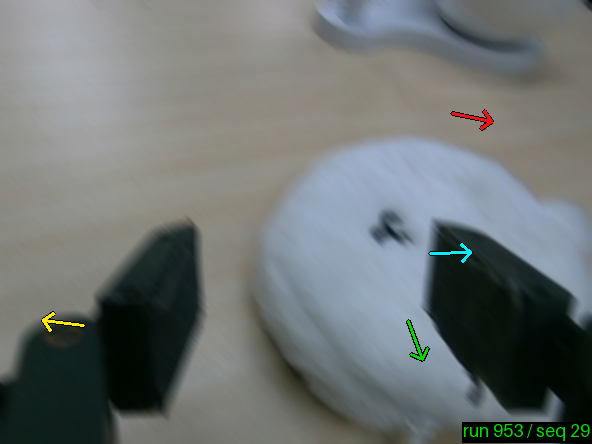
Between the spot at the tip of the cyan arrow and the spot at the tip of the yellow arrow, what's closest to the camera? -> spot at the tip of the cyan arrow
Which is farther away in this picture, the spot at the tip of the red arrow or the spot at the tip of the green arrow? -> spot at the tip of the red arrow
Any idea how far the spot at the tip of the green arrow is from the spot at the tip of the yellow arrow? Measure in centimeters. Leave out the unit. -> 12.8
